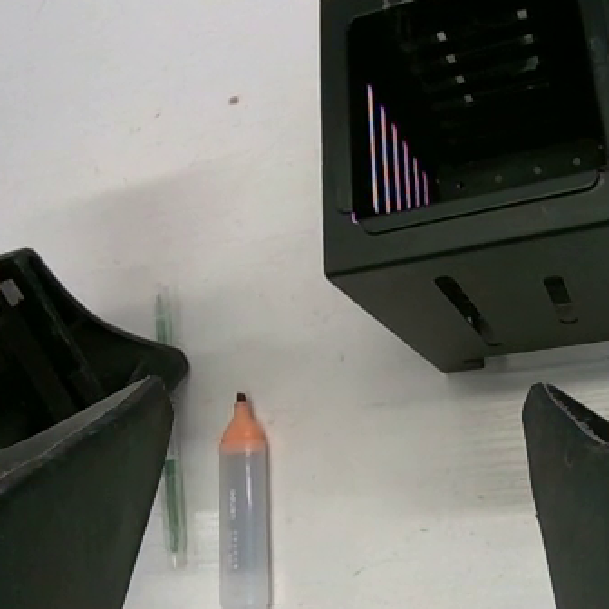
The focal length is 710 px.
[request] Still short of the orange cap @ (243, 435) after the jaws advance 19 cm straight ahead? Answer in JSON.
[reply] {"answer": false}
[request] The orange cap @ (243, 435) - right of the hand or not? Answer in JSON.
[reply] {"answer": false}
